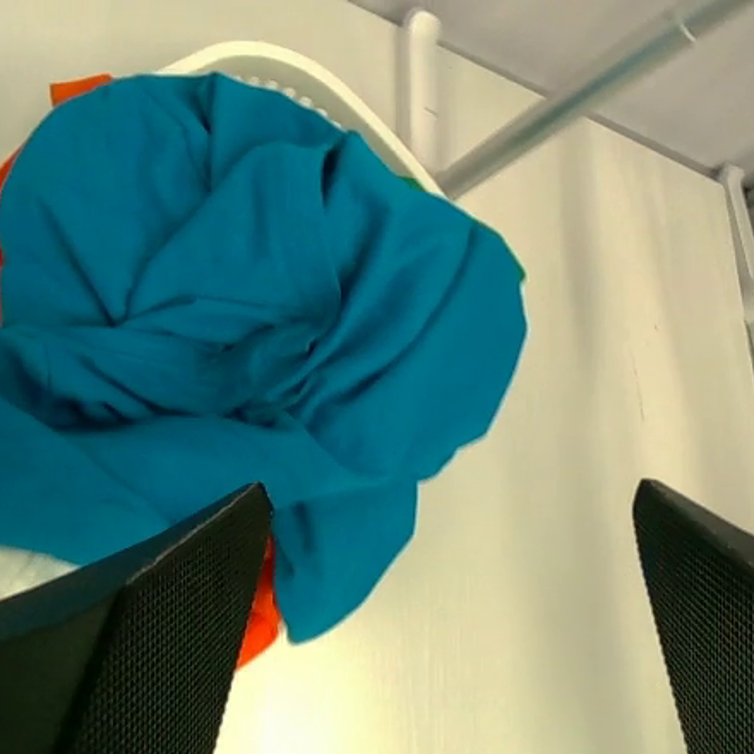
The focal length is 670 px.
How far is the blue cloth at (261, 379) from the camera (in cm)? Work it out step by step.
True size ≈ 21.3 cm
Endpoints: (2, 249), (438, 469)
Size in the image = sqrt((438 - 2)^2 + (469 - 249)^2) = 488 px
Depth = focal length * true size / size in the image = 670 * 21.3 / 488 = 29.2 cm
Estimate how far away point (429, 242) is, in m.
0.339
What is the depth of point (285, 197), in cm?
29.3
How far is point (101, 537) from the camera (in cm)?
24.6
